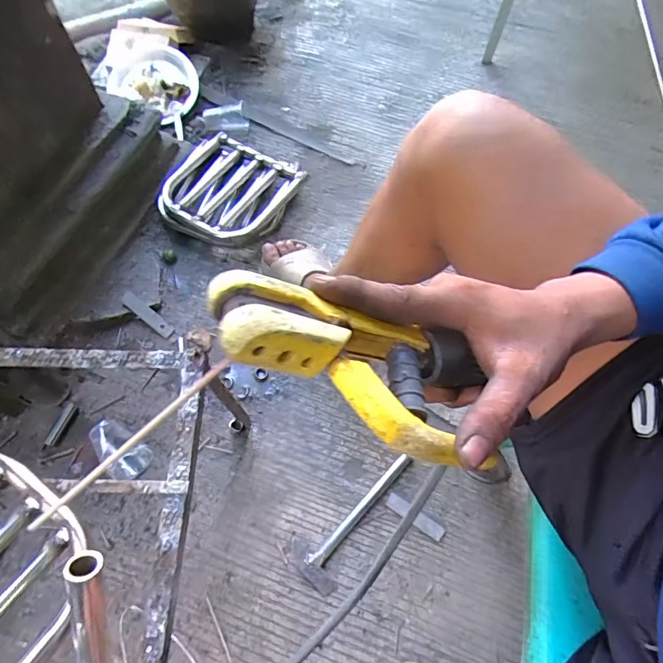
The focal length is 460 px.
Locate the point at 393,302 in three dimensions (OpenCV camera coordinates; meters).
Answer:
(0.033, -0.015, 0.242)

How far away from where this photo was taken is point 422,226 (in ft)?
1.50

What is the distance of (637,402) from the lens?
36.2 centimetres

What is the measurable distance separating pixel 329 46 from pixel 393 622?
135.7 centimetres

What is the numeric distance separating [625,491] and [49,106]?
0.97 metres

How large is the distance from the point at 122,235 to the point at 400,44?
3.050 ft

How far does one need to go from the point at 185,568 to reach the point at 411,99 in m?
1.16

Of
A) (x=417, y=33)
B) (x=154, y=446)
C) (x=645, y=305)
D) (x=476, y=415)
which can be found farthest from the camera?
(x=417, y=33)

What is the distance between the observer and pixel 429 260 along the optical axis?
50.3 cm

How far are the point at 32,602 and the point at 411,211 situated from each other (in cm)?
78.4

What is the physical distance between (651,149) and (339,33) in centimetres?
87.2

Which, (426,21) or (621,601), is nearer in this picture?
(621,601)

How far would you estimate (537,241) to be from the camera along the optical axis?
379mm

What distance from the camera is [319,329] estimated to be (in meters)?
0.20

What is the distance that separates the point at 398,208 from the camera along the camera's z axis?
47.2 centimetres

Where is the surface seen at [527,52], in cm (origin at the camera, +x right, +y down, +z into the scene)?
(53.3, -75.9, 124.5)

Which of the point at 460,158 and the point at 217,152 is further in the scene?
the point at 217,152

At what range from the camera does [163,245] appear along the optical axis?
0.96 m

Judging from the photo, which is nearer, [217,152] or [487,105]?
[487,105]

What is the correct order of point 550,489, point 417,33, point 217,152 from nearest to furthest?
point 550,489
point 217,152
point 417,33

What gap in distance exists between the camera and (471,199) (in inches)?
15.19

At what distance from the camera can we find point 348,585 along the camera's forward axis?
70.4cm

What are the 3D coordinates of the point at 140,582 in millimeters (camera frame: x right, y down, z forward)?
(-296, 390, 709)
